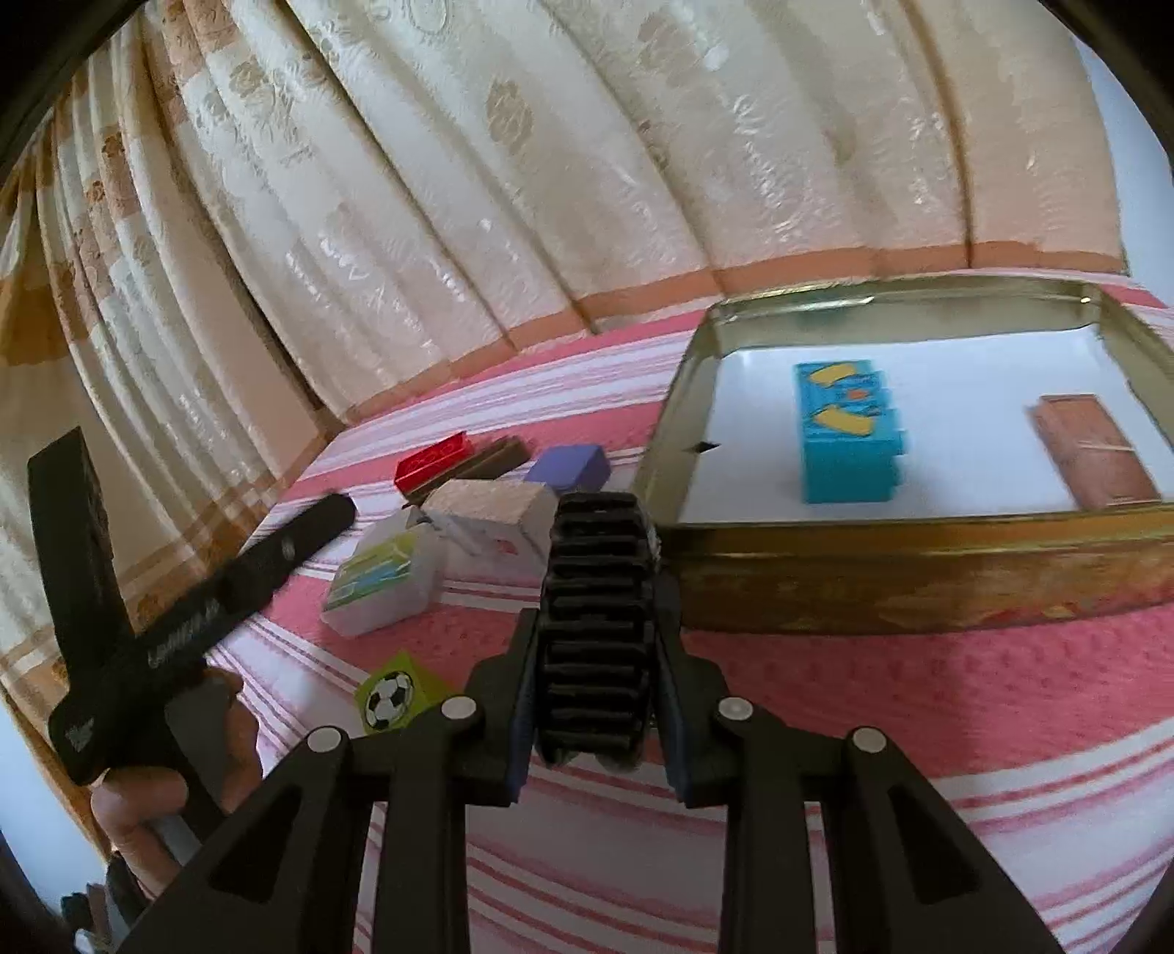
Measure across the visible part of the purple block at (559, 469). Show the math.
True size ~ 4.6 cm
Endpoints: (528, 472), (609, 465)
Size in the image = sqrt((609 - 528)**2 + (472 - 465)**2) = 81 px
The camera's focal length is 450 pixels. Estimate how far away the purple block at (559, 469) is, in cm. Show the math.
Distance = focal length * true size / size in the image = 450 * 4.6 / 81 = 25.6 cm
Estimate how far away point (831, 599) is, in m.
0.12
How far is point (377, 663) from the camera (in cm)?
21.7
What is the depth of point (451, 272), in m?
0.44
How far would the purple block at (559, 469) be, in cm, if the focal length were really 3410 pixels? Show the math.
Distance = focal length * true size / size in the image = 3410 * 4.6 / 81 = 193.7 cm
